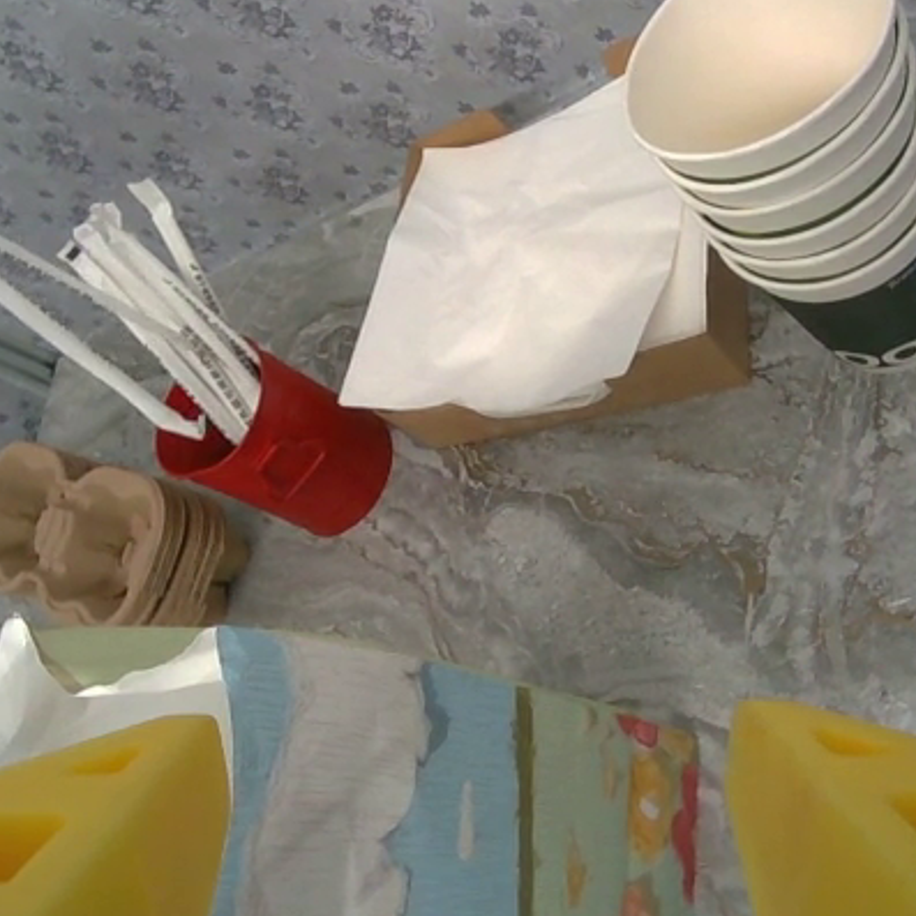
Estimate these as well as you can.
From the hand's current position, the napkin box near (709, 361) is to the right.
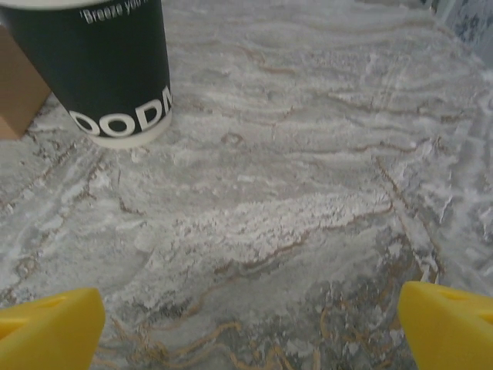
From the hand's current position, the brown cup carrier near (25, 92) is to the left.
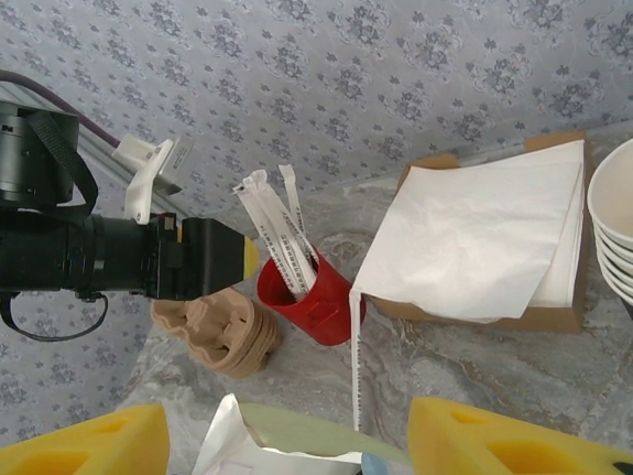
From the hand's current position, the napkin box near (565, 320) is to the right.
